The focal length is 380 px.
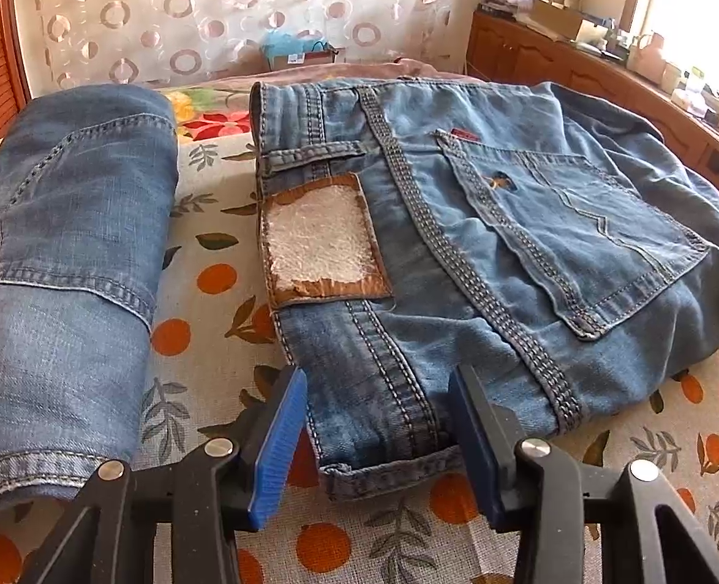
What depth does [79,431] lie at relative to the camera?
8.5 cm

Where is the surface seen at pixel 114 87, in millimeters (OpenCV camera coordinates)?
(-175, -141, 195)

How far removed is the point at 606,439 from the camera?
5.29 inches

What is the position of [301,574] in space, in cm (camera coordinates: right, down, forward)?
(-2.1, 9.4, 10.0)

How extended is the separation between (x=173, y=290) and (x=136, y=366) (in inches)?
2.16

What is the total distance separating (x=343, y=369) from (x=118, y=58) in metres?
1.975

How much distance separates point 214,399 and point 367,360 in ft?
0.218

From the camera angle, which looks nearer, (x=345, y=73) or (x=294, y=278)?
(x=294, y=278)

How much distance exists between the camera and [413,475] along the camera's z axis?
107 millimetres

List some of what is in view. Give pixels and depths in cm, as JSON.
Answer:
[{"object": "bed", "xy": [387, 560], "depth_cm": 10.5}, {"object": "jeans", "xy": [485, 241], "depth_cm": 15.8}]

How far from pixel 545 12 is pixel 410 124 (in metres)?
1.784

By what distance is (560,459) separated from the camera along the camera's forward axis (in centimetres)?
6.6

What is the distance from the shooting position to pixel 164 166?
18.9 cm

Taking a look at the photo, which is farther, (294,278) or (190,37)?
(190,37)

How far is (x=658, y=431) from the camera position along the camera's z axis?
13.5cm

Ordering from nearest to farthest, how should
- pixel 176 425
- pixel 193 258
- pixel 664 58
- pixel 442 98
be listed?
pixel 176 425
pixel 193 258
pixel 442 98
pixel 664 58

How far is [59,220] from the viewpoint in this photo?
0.424 feet

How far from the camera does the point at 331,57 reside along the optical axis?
150.8 centimetres
